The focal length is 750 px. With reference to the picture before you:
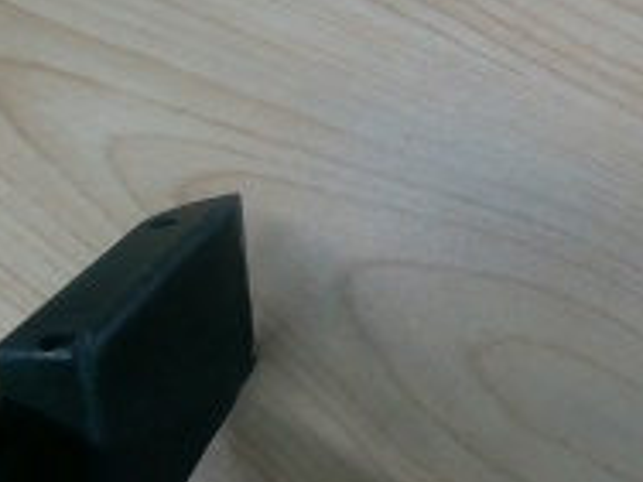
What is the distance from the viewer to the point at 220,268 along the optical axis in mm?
87

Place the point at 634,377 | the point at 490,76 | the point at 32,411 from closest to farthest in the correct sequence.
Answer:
the point at 32,411, the point at 634,377, the point at 490,76

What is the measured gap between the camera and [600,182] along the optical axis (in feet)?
0.351

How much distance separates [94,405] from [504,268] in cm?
6.0

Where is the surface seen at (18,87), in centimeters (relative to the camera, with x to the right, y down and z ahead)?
(-4.9, -2.6, 13.4)

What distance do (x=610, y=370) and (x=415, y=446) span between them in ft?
0.091

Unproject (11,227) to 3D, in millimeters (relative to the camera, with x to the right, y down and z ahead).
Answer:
(-45, -2, 122)

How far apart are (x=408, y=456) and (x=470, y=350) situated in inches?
0.63

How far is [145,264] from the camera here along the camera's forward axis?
0.250 ft

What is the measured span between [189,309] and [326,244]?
0.114 ft

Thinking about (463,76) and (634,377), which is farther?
(463,76)

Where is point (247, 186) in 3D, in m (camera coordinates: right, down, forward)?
(-0.011, -0.008, 0.118)

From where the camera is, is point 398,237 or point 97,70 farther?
point 97,70

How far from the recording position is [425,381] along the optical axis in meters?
0.099

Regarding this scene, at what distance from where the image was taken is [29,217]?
0.122 m

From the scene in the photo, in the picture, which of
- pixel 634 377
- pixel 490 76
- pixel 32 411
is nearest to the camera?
pixel 32 411

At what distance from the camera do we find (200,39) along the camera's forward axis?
0.132m

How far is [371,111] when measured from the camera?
120 millimetres

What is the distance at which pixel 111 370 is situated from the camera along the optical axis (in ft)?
0.216

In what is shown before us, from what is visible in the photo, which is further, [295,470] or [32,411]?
[295,470]

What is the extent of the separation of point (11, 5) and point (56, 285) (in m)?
0.058

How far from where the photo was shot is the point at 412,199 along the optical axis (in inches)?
4.38
